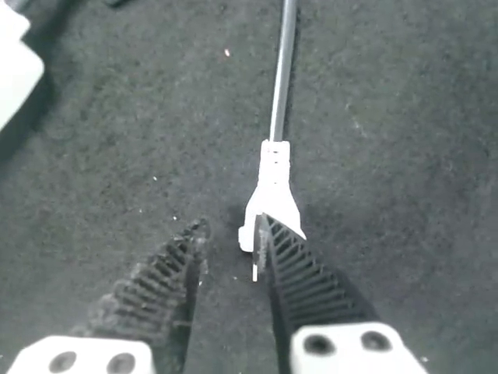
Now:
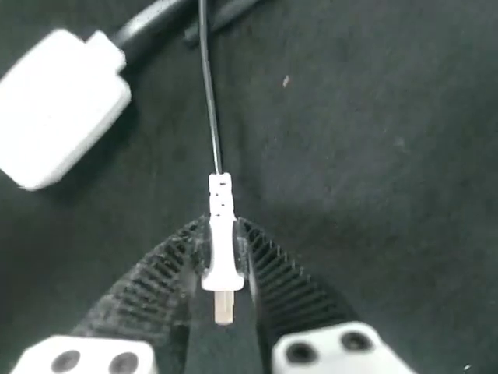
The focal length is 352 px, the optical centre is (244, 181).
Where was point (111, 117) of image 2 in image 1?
[17, 98]
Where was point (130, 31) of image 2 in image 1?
out of view
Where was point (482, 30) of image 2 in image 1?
out of view
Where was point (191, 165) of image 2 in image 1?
[123, 154]
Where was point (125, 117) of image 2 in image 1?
[40, 97]
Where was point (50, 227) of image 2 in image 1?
out of view
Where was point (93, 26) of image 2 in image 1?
out of view
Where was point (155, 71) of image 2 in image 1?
[71, 40]
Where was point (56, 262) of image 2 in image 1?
out of view
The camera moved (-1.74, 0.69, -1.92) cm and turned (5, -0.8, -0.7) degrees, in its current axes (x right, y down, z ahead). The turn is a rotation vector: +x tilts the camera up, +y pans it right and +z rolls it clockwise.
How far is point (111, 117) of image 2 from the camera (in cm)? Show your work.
Same point in image 1: (17, 98)
Lens distortion: small
Without the rotation = (17, 98) rotated by (-5, 0.8, 0.7) degrees = (28, 128)
Shift in x = 28 - 111 = -83 px
Pixels from centre = 28 - 244 = -216 px
Depth = (focal length * move right - pixels from centre * move ahead) / shift = (352 * (-1.74) - (-216) * (-1.92)) / (-83) = (-612.48 - 414.72) / (-83) = -1027.2 / (-83) = 12.4 cm
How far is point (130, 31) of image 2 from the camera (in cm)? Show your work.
Same point in image 1: out of view, so can't triangulate
Depth: about 12.5 cm
